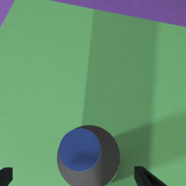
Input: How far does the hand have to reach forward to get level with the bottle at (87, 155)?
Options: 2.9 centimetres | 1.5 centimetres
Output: 2.9 centimetres
